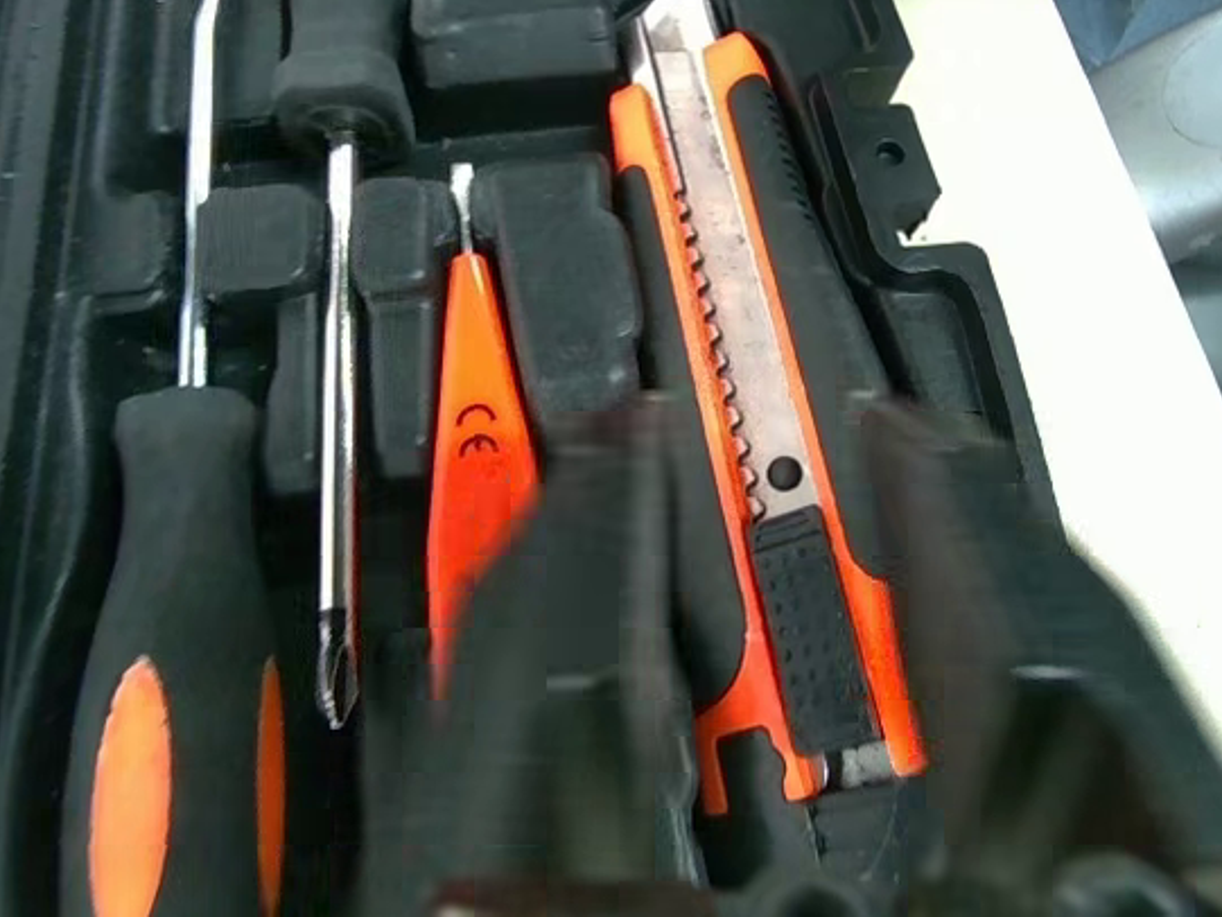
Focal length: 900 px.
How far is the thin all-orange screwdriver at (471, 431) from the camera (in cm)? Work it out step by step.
Real span ≈ 1.3 cm
Endpoints: (439, 429), (529, 435)
Span in the image = √((529 - 439)² + (435 - 429)²) = 90 px
Depth = focal length · real span / span in the image = 900 · 1.3 / 90 = 13.0 cm
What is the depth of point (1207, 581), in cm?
14.8
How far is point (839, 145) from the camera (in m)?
0.147
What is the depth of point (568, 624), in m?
0.066
